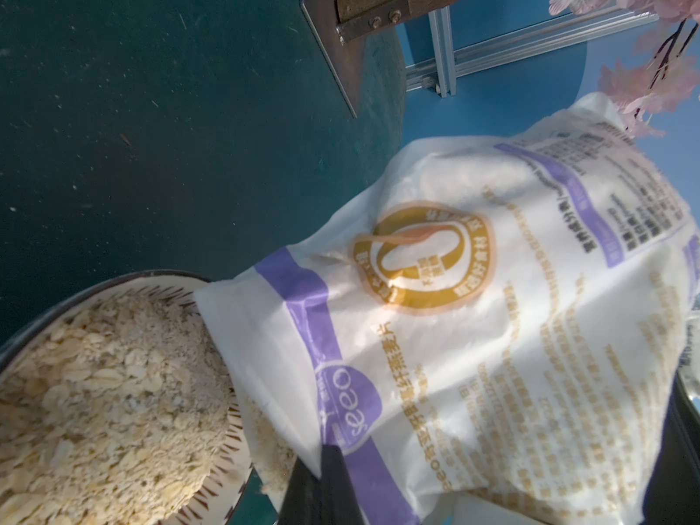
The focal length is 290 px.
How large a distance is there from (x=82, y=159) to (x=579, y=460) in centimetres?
20.5

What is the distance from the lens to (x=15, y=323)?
96 mm

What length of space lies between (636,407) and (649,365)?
0.012 m

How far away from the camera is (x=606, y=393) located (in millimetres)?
89

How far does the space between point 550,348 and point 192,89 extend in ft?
0.678

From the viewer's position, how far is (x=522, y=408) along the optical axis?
88mm

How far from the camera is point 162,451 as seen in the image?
0.108 meters

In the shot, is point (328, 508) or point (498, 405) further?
point (498, 405)

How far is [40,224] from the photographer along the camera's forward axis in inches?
4.11

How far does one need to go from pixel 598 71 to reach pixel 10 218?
788 millimetres

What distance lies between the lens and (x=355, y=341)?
8.2 centimetres

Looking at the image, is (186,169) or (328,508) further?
(186,169)

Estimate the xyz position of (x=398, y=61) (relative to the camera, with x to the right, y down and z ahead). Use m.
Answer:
(0.085, -0.345, 0.582)

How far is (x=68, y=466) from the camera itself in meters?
0.084

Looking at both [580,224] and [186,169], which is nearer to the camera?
[580,224]

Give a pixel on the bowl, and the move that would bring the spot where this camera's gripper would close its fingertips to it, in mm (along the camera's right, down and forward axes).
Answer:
[154, 286], offset (-61, -49, 7)

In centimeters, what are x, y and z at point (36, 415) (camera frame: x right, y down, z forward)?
(-9.4, 4.2, 7.6)

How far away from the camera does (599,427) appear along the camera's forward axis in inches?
3.46
